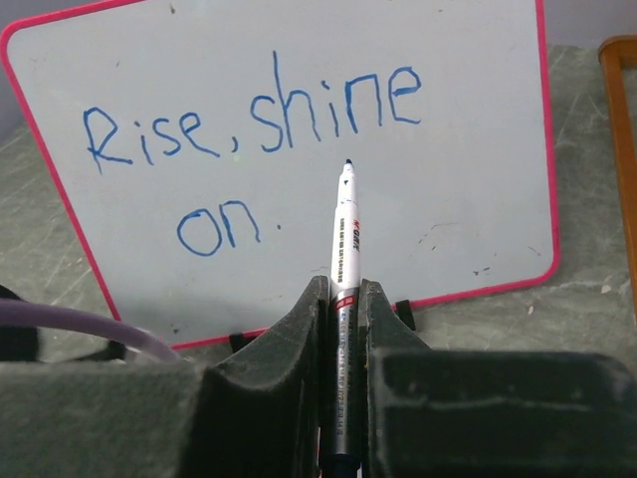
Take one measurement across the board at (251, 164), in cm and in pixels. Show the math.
True span ≈ 42.0 cm
Edges: (53, 179), (552, 143)
Apparent span = √((552 - 53)² + (179 - 143)²) = 500 px
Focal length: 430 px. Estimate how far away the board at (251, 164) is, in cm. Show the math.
Depth = focal length · true span / apparent span = 430 · 42.0 / 500 = 36.1 cm
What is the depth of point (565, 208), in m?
0.467
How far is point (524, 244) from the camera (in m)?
0.385
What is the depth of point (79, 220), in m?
0.374
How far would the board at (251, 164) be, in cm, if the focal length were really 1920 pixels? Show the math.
Depth = focal length · true span / apparent span = 1920 · 42.0 / 500 = 161.3 cm
